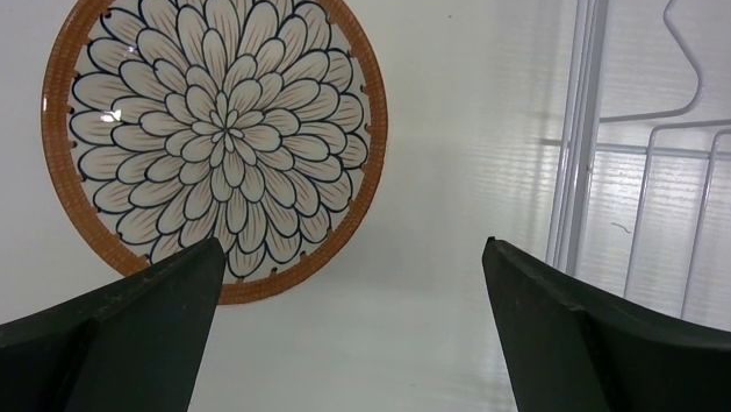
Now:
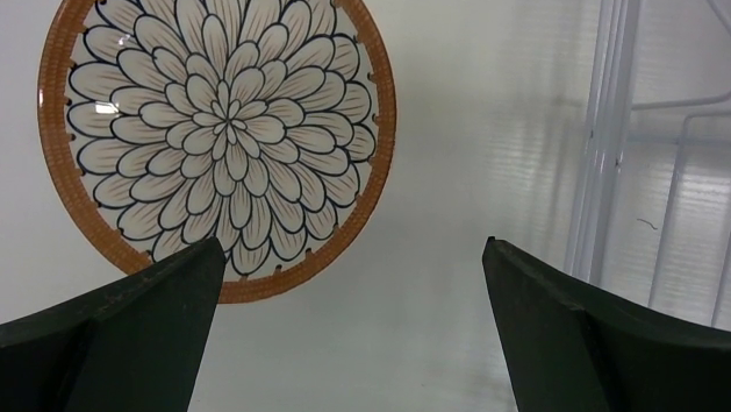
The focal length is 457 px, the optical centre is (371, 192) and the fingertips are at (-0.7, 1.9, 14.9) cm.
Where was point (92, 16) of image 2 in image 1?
[96, 29]
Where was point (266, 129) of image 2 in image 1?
[263, 138]
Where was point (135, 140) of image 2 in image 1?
[135, 147]
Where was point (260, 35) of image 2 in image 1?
[258, 49]
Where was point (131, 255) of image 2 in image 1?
[130, 259]
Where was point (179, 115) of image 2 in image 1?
[178, 124]
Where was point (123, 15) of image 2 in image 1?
[127, 28]
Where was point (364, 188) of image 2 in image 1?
[357, 194]
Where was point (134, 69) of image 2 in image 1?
[135, 79]
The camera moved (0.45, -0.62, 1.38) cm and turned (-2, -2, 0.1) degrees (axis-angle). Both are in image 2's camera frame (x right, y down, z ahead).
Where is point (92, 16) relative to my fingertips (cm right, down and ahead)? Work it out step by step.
Same point in image 1: (96, 29)
Lens distortion: small
With the camera's turn undone = (96, 29) rotated by (2, 2, -0.1) degrees = (114, 15)
Shift in x = 114 − 92 = 22 px
Pixels from centre = 114 − 371 = -257 px
Depth = (focal length × move right − pixels from centre × move ahead) ÷ shift = (457 × 0.45 − (-257) × 1.38) ÷ 22 = (205.65 − (-354.66)) ÷ 22 = 560.31 ÷ 22 = 25.5 cm
Right of the camera ≈ -15.8 cm
Down from the camera ≈ -9.9 cm
From the fingertips = (right, down, depth) − fingertips = (-15.8, -9.9, 25.5) − (-0.7, 1.9, 14.9) = (-15.1, -11.8, 10.6) cm
Would closing now pinch that exact spot? no
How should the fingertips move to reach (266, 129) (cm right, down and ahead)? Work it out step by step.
Same point in image 1: (263, 138)
Lens distortion: small
With the camera's turn undone = (263, 138) rotated by (2, 2, -0.1) degrees = (279, 122)
Shift in x = 279 − 266 = 13 px
Pixels from centre = 279 − 371 = -92 px
Depth = (focal length × move right − pixels from centre × move ahead) ÷ shift = (457 × 0.45 − (-92) × 1.38) ÷ 13 = (205.65 − (-126.96)) ÷ 13 = 332.61 ÷ 13 = 25.6 cm
Right of the camera = (x − centre x) × depth ÷ focal length = (266 − 371) × 25.6 ÷ 457 = -5.9 cm
Down from the camera = (y − centre y) × depth ÷ focal length = (129 − 192) × 25.6 ÷ 457 = -3.5 cm
From the fingertips = (right, down, depth) − fingertips = (-5.9, -3.5, 25.6) − (-0.7, 1.9, 14.9) = (-5.2, -5.4, 10.7) cm
Would closing now pinch that exact spot? no
